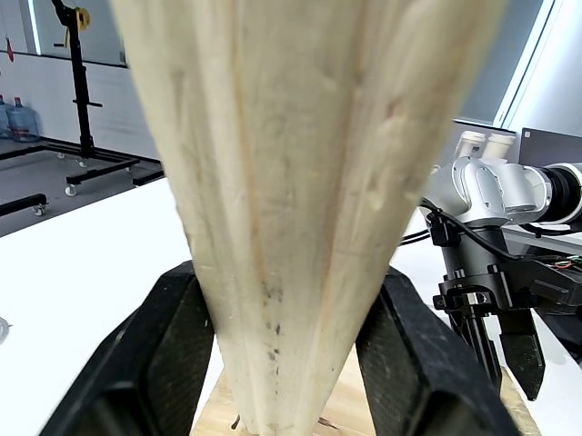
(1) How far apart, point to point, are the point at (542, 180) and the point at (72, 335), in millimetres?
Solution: 445 millimetres
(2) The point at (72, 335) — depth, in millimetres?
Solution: 230 millimetres
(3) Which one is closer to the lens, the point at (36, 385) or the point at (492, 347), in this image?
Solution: The point at (36, 385)
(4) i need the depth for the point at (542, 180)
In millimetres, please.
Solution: 263 millimetres
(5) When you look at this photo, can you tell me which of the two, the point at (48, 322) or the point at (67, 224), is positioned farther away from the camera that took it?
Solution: The point at (67, 224)
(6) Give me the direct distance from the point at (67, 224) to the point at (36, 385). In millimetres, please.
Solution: 239 millimetres
